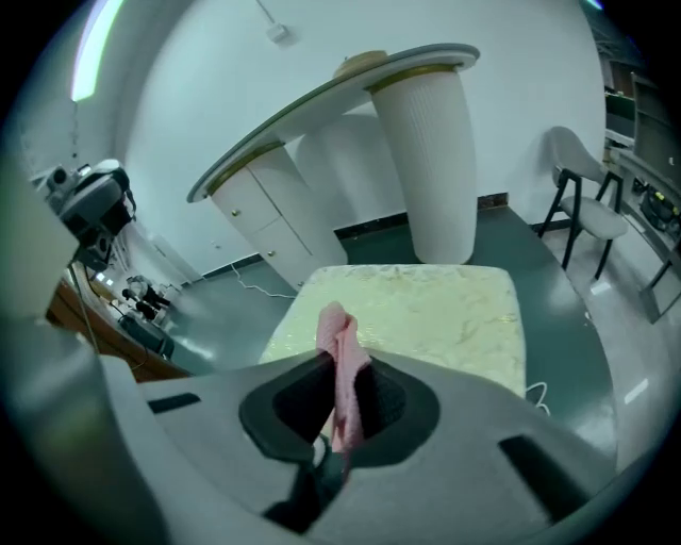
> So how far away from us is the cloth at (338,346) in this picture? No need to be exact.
10 cm
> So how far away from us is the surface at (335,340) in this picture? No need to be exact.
10 cm
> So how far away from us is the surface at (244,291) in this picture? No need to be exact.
139 cm
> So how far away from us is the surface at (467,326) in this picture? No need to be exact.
14 cm
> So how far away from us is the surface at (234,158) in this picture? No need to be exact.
38 cm
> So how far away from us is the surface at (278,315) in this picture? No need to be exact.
96 cm
